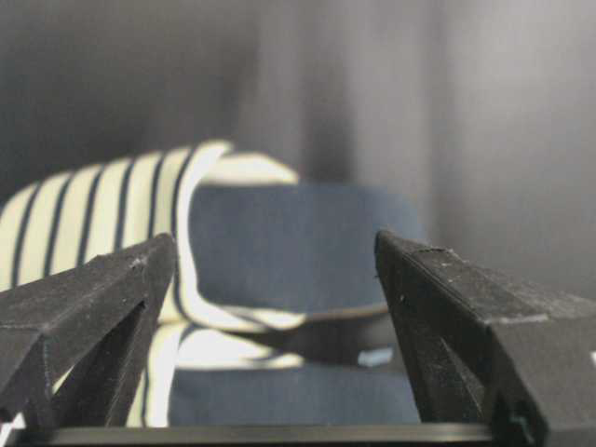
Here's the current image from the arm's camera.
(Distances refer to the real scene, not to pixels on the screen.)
Find the distance between the spot at pixel x=251, y=389 and the spot at pixel x=426, y=398. Around 20.5 cm, point to point.
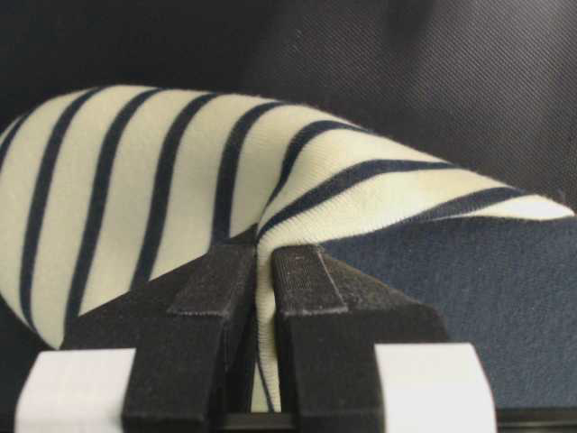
Find the distance between the spot at pixel x=396, y=61 and the spot at pixel x=509, y=59. Around 3.8 cm, point to point.
